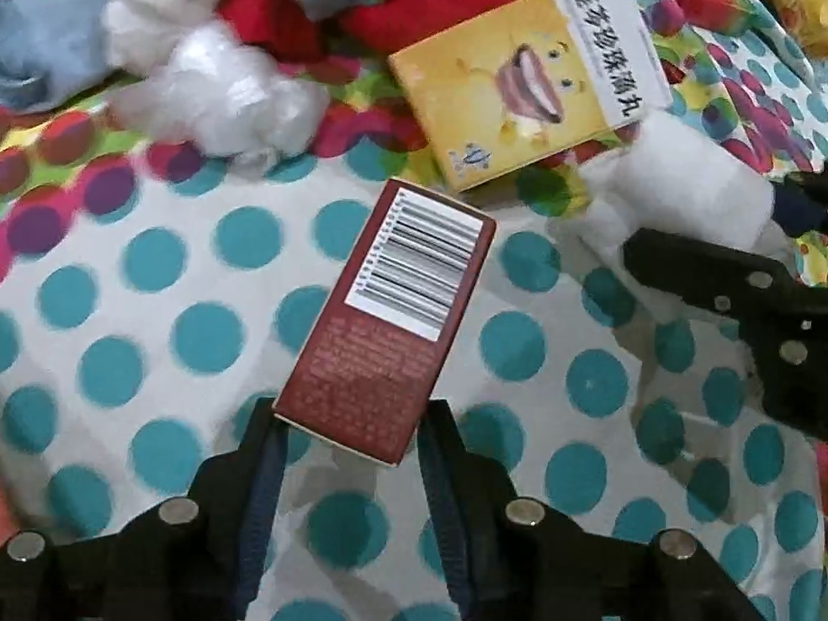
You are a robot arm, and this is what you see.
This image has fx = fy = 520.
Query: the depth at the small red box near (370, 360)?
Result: 10 cm.
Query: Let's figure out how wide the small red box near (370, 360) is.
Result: 3 cm.
